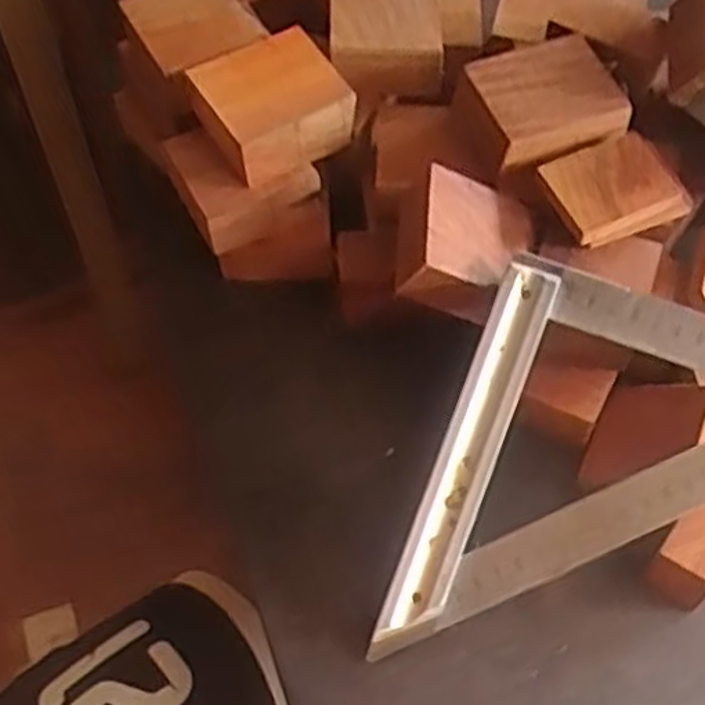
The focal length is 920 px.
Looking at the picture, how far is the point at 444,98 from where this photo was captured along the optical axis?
0.50m

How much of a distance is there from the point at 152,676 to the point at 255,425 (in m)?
0.93

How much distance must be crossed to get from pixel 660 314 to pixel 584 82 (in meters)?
0.12

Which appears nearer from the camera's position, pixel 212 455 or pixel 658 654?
pixel 658 654

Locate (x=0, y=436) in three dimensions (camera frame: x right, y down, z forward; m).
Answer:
(-0.530, 0.135, 1.456)

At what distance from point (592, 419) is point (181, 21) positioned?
28.0 cm

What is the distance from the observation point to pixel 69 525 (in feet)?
4.58

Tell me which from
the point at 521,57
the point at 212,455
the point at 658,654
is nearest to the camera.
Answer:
the point at 658,654

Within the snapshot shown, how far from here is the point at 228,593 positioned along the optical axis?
59.1 centimetres

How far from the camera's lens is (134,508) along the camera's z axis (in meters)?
1.42

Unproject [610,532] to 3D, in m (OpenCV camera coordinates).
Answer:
(0.112, 0.078, 0.384)

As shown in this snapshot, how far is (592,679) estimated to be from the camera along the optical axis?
0.38 m

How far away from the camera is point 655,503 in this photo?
38.6cm

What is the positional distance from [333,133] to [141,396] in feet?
3.55

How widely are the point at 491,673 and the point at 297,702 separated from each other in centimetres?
8.5

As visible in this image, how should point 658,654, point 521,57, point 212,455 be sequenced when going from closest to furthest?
point 658,654, point 521,57, point 212,455

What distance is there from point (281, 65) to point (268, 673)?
34.1 centimetres

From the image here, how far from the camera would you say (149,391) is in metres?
1.49

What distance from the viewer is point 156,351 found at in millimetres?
1509

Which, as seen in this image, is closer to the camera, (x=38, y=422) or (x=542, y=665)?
(x=542, y=665)

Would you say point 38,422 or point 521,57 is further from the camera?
point 38,422

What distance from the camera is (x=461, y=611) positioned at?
0.39m

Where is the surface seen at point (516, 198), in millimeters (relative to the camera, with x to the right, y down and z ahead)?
(80, -72, 456)
